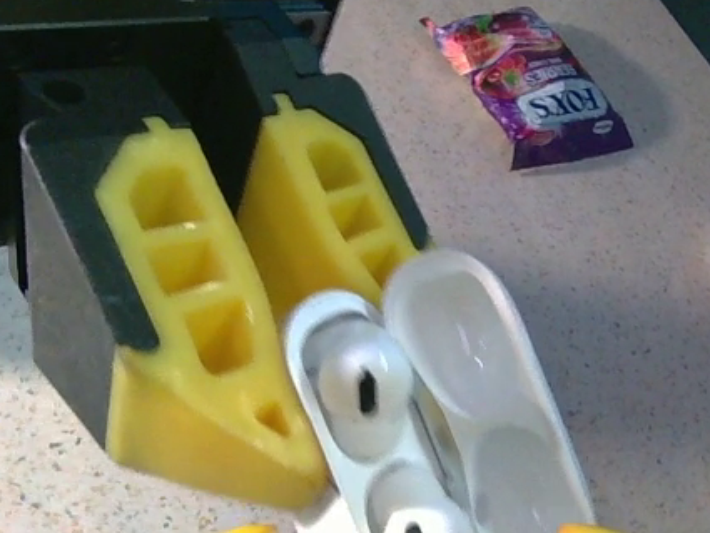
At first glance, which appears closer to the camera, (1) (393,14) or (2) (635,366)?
(2) (635,366)

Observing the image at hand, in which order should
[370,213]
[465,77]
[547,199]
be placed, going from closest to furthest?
[370,213] → [547,199] → [465,77]

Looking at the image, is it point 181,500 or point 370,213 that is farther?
point 181,500

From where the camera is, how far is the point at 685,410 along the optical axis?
412mm

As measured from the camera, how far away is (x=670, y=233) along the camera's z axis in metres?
0.50

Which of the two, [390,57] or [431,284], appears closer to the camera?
[431,284]

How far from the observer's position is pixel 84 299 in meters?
0.10

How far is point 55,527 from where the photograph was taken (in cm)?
30.5

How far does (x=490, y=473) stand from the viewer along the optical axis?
0.10 metres

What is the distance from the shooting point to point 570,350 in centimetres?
42.1

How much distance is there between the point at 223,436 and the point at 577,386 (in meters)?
0.35

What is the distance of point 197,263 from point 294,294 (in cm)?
2.6

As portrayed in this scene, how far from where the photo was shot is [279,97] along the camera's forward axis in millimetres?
125

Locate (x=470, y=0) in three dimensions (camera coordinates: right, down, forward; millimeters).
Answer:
(109, -248, 624)

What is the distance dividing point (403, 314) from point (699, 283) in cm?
45.0

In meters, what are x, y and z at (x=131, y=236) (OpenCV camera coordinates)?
(-0.033, -0.004, 0.100)

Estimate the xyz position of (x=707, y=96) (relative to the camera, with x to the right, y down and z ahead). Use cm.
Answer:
(34.6, -16.8, 62.7)

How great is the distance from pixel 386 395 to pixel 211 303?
3.1cm

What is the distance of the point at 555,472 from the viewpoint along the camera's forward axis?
10.0 cm

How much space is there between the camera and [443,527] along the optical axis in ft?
0.32

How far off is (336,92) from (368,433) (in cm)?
6.8

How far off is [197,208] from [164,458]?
0.134ft

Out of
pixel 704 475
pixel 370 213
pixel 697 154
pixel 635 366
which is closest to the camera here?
pixel 370 213
